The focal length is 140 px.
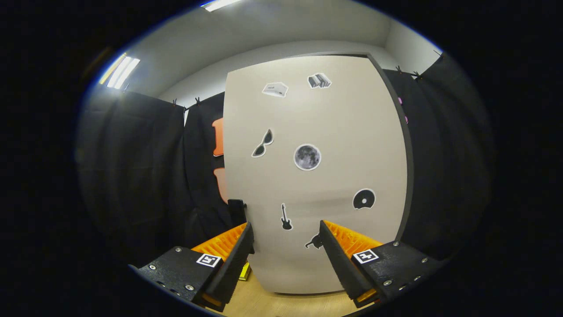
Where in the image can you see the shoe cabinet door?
[317,176]

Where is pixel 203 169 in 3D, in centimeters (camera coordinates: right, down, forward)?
(-52.6, 4.0, 82.2)

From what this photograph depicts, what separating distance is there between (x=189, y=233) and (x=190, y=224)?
73 millimetres

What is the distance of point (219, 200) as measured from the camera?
804 mm

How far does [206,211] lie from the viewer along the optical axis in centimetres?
77.4

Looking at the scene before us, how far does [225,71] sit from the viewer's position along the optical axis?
101.8 centimetres

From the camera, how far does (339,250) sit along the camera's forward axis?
8.5cm

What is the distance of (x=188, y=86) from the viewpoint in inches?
40.49

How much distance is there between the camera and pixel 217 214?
2.586 feet

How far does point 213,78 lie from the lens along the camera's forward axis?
1.020 metres

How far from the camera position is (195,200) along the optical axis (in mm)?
785

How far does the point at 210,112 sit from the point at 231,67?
0.703 meters

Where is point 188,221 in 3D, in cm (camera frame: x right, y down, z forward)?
(-63.1, 42.6, 71.3)

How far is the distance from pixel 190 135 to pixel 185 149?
11.5 centimetres

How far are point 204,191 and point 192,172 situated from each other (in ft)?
0.525
